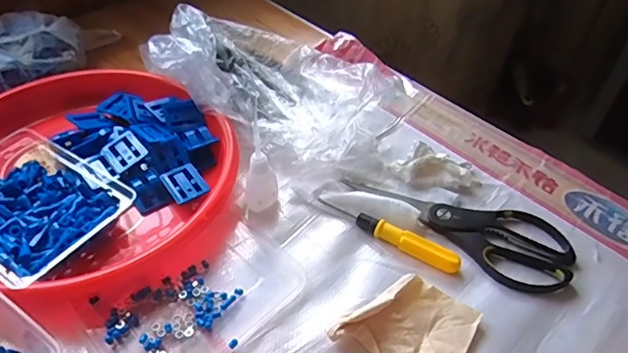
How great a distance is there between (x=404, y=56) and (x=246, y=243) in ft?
3.702

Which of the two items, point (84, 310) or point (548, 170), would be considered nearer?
point (84, 310)

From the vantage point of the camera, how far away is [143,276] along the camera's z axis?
0.424m

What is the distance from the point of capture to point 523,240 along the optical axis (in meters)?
0.462

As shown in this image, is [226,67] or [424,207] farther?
[226,67]

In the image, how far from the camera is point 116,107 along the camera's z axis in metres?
0.565

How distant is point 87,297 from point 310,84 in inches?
13.28

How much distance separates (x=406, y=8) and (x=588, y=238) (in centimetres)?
100.7

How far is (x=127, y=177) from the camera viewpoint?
1.623 feet

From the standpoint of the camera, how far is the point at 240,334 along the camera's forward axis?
1.288 ft

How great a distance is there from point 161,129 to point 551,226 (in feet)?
1.357

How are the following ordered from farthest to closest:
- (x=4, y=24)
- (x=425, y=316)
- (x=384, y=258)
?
1. (x=4, y=24)
2. (x=384, y=258)
3. (x=425, y=316)

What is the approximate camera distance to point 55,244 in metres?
0.418

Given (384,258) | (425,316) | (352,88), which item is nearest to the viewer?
(425,316)

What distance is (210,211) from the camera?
44.3 cm

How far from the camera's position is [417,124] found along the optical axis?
58.7 centimetres

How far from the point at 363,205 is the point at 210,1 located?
0.507m

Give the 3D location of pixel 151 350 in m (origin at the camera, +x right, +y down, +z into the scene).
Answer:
(-0.126, 0.134, 0.376)

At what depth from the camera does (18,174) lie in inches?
18.94

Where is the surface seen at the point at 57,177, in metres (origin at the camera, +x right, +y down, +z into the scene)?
(-0.254, 0.001, 0.482)

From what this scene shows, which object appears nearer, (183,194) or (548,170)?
(183,194)

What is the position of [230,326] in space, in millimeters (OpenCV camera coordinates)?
(-68, 122, 397)

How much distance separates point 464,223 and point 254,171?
0.678 ft
